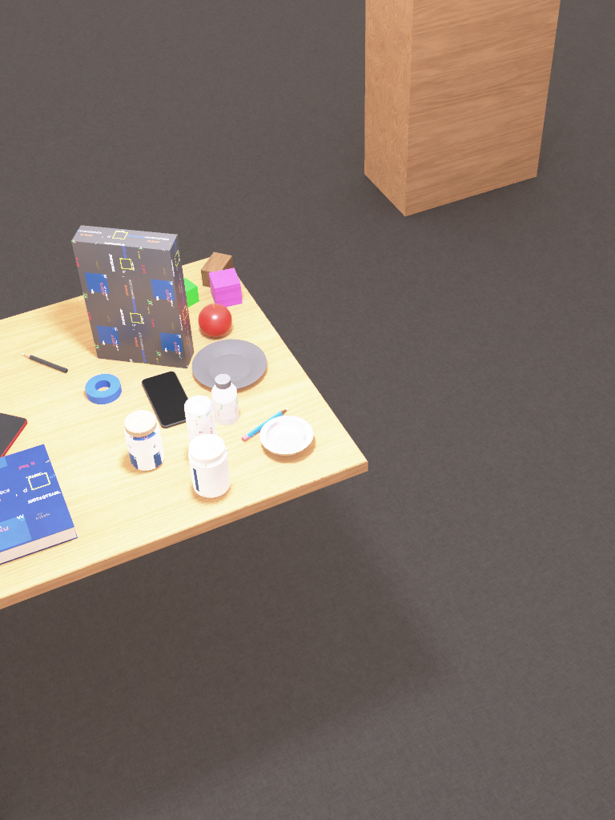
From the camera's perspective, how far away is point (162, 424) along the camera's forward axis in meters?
2.117

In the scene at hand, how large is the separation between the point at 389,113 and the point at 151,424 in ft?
6.906

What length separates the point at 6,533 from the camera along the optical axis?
1900 millimetres

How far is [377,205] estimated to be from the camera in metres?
3.926

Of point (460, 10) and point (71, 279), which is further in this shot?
point (71, 279)

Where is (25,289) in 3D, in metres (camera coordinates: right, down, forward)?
(-0.954, -0.407, 3.637)

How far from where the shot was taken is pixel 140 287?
2109mm

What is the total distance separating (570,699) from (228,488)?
3.395 feet

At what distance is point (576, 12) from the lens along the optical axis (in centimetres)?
499.9

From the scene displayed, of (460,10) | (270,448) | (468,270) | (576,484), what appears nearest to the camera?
(270,448)

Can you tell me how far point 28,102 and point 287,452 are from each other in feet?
10.107

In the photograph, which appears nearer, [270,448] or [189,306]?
[270,448]

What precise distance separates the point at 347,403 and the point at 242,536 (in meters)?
0.575

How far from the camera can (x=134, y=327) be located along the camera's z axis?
219.0cm

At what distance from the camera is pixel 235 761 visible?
2.393 m

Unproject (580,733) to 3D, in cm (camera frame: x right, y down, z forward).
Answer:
(61.4, 72.7, 241.4)

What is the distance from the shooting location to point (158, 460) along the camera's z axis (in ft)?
6.665

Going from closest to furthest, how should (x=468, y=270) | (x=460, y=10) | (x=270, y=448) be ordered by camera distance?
(x=270, y=448)
(x=460, y=10)
(x=468, y=270)

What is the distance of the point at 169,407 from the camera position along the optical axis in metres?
2.150

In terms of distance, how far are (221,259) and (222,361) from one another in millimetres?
303

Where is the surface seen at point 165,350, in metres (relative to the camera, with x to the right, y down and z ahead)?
(-0.293, -0.123, 2.217)

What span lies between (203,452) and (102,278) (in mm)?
442
